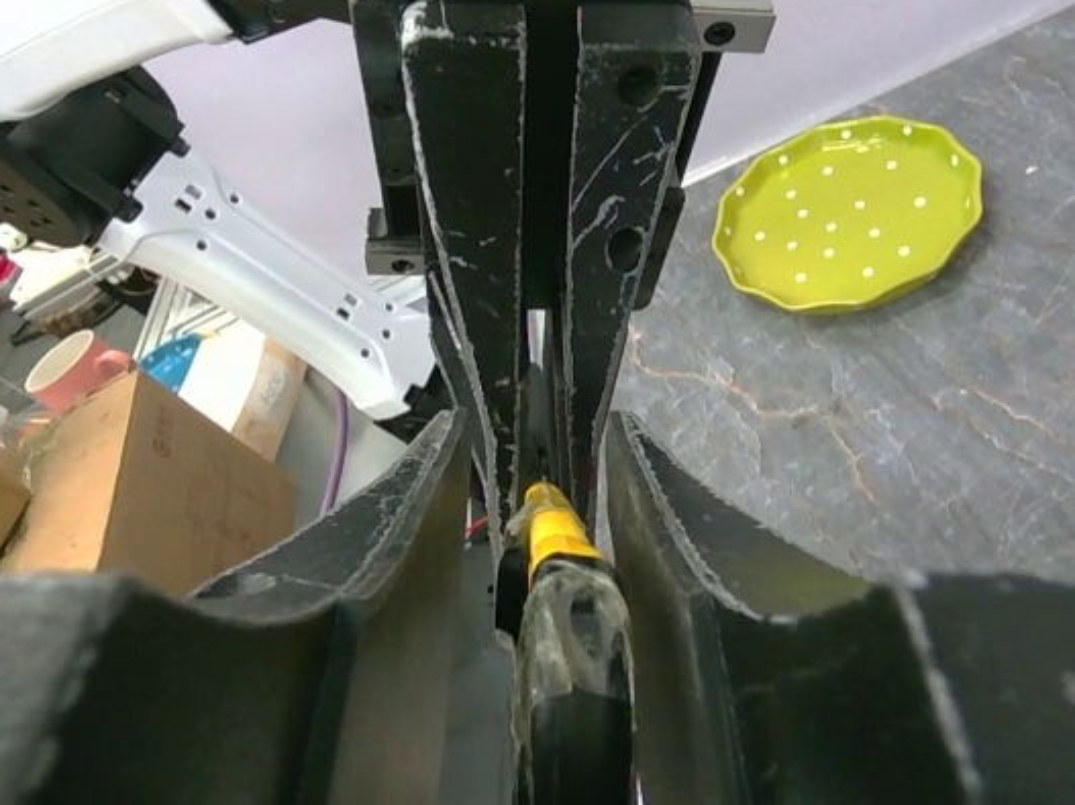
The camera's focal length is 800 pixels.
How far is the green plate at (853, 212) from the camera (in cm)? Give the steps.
True size ≈ 19.2 cm
Edge pixels: (714, 235), (979, 196)
Size in the image = √((979 − 714)² + (235 − 196)²) = 268 px
Depth = focal length × true size ÷ size in the image = 800 × 19.2 ÷ 268 = 57.3 cm
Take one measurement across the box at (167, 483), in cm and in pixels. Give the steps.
True size ≈ 20.4 cm
Edge pixels: (30, 466), (295, 500)
Size in the image = √((295 − 30)² + (500 − 466)²) = 267 px
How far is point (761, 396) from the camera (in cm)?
55.7
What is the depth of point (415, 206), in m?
0.197
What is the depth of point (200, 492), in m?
0.598
